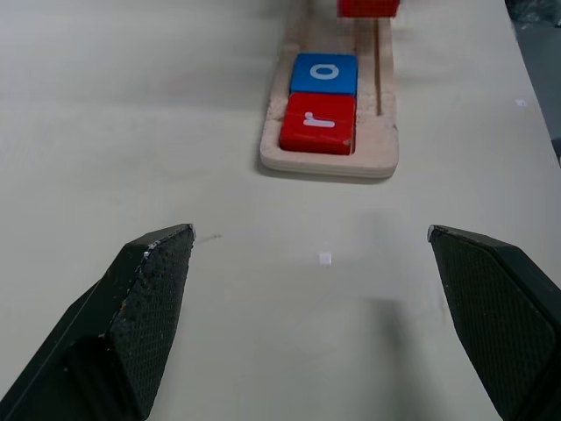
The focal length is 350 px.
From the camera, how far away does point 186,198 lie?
14.6 centimetres

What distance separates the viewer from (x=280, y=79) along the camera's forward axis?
178mm

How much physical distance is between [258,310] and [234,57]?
0.150 metres

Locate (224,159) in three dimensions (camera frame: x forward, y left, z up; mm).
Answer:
(158, 25, 25)

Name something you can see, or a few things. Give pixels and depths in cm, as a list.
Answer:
- wooden tray (388, 105): 16.5 cm

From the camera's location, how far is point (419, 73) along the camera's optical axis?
0.610 feet

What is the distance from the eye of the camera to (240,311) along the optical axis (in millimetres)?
118

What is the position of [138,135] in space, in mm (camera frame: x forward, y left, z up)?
(169, 69, 38)

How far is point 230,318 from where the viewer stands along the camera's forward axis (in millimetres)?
117

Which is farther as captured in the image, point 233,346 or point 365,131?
point 365,131

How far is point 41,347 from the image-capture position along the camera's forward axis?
0.188ft

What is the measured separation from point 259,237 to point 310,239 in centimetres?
2.0

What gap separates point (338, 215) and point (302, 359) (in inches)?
2.22

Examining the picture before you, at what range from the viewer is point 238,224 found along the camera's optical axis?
5.43 inches

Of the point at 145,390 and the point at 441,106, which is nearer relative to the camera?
the point at 145,390

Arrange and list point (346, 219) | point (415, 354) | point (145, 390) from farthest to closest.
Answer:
point (346, 219), point (415, 354), point (145, 390)

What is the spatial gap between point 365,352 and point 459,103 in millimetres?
134

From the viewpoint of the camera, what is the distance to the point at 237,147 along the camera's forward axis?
6.34 inches
